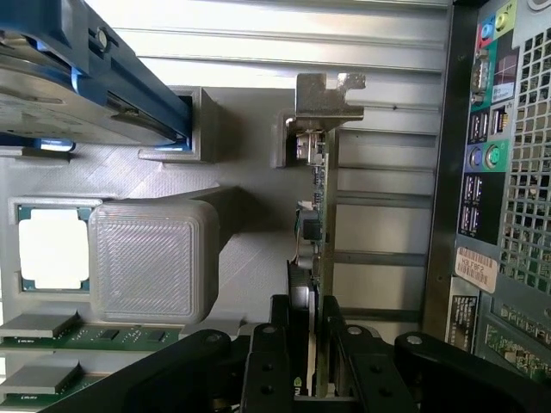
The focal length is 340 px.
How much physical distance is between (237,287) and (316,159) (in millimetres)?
113

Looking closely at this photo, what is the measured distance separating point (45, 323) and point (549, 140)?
28.2 centimetres

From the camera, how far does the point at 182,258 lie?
0.08 metres

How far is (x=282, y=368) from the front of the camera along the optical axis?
8.5cm

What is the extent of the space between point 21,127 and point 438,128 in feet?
0.73

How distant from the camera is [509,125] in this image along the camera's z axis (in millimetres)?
164

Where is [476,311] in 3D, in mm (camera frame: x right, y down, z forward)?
(127, 64, 211)

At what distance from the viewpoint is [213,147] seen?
0.20 metres

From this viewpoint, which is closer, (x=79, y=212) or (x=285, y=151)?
(x=285, y=151)

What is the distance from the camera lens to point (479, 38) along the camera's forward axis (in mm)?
191

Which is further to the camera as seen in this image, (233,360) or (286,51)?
(286,51)

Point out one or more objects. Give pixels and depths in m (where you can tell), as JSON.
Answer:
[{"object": "grey holder", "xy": [155, 260], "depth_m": 0.076}, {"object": "metal bracket", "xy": [329, 96]}, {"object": "bench", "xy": [387, 224], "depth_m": 0.224}]

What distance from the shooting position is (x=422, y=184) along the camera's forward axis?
0.725 ft

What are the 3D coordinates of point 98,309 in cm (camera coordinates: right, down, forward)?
(-4.1, 2.3, 7.9)

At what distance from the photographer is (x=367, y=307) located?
0.23 metres

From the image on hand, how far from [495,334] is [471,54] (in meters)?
0.17

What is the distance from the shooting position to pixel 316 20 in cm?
21.2

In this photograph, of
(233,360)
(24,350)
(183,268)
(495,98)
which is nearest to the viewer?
(183,268)
